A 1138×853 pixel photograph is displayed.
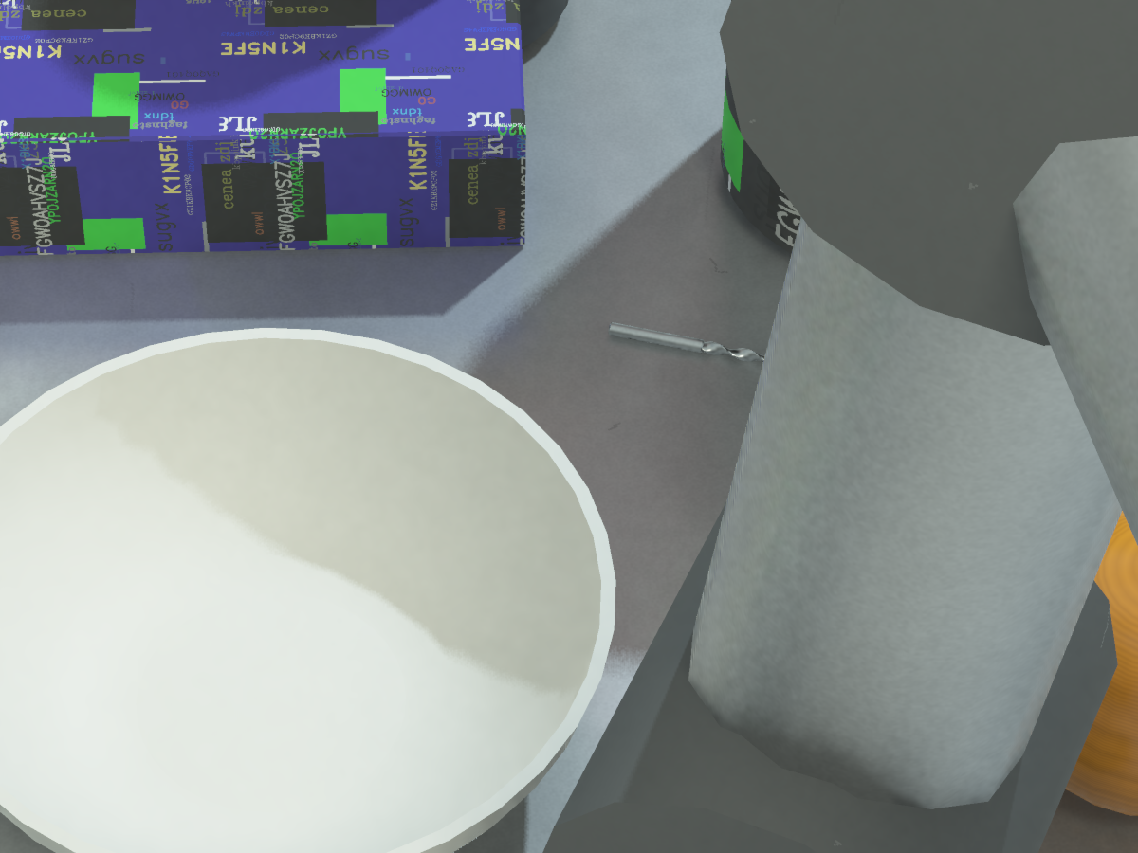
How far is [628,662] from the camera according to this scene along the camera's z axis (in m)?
0.795

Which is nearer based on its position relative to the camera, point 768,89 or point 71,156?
point 768,89

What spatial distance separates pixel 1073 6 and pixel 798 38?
0.040 metres

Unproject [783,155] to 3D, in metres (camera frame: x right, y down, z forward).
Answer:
(0.029, -0.036, 0.490)

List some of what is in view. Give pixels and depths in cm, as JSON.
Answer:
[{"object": "bowl", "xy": [287, 601], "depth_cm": 79.9}]

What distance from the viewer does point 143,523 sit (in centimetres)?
80.2

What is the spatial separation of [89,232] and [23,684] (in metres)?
0.135

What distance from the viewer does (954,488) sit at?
1.793ft

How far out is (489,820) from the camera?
0.722 meters

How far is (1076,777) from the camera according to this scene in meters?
0.747

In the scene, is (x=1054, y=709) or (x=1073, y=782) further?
(x=1073, y=782)

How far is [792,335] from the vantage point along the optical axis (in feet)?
1.822

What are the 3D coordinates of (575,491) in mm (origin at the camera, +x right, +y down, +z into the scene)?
(1, 14, 771)

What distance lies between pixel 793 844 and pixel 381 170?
28.8cm

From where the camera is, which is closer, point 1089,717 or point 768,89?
point 768,89

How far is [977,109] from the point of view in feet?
1.541

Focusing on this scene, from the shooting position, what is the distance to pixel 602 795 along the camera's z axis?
62.6 cm

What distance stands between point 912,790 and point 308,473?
231 mm
